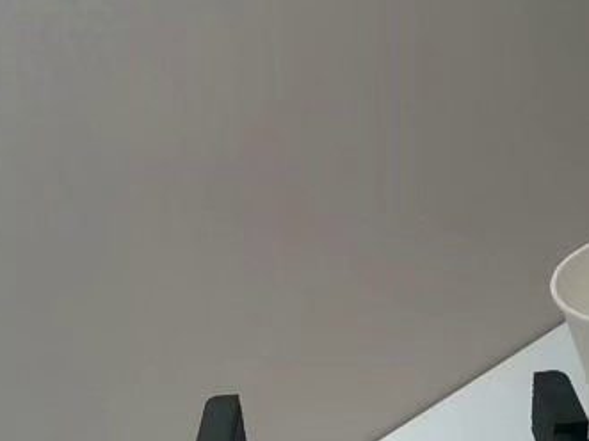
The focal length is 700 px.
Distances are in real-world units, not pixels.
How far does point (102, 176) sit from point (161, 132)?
0.114ft

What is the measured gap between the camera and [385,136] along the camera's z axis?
0.393 m

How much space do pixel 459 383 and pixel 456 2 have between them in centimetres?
23.6

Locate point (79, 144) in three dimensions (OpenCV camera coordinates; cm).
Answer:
(-9.9, -3.6, 33.4)

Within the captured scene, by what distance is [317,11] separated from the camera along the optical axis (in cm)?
36.5

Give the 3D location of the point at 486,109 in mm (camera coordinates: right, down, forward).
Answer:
(118, -68, 417)

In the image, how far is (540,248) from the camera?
0.452 meters

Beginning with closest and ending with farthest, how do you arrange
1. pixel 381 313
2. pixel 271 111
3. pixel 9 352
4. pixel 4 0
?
pixel 4 0
pixel 9 352
pixel 271 111
pixel 381 313

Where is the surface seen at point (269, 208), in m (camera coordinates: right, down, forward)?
(-0.012, -0.007, 0.375)

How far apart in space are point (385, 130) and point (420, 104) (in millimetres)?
28

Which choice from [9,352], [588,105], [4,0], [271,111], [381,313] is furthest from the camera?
[588,105]

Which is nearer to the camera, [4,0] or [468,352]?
[4,0]

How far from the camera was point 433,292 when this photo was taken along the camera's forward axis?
425 mm

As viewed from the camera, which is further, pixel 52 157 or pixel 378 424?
pixel 378 424

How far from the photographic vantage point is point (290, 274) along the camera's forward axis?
0.387 metres

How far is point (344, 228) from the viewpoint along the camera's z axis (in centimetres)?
39.4

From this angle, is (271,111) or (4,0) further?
(271,111)

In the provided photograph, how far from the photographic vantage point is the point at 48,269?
33.9 cm

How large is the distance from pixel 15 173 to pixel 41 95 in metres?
0.037

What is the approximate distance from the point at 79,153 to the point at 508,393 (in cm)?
28.2

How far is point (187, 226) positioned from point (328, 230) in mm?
78

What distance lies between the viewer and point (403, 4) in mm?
383

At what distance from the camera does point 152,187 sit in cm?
35.0
